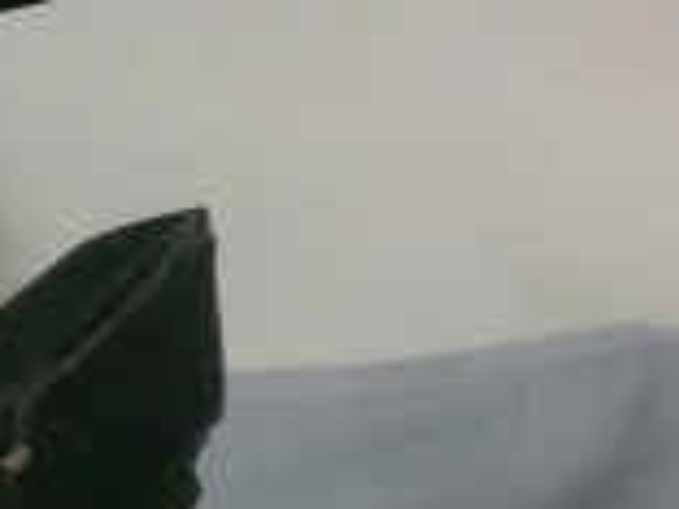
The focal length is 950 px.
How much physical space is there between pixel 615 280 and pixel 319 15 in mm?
195

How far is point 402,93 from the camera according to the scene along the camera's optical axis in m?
0.38

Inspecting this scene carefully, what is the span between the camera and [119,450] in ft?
0.26

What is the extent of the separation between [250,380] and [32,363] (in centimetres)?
20.4

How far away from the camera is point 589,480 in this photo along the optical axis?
0.685ft

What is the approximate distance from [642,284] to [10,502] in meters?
0.26

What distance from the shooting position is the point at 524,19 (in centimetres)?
40.8

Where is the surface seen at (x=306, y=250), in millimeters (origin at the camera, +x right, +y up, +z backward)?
(-9, 2, -326)

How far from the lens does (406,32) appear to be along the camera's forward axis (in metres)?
0.41

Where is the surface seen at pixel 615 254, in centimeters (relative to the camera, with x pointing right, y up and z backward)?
(9.3, 0.0, -30.8)

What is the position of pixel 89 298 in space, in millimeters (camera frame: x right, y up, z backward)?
(-19, -3, -79)

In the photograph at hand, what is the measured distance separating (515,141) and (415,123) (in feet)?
0.13

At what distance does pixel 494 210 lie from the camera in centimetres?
32.9

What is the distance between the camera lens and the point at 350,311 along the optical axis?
1.002 ft

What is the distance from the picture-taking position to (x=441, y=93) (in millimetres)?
378

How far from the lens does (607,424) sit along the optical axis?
21.5 centimetres
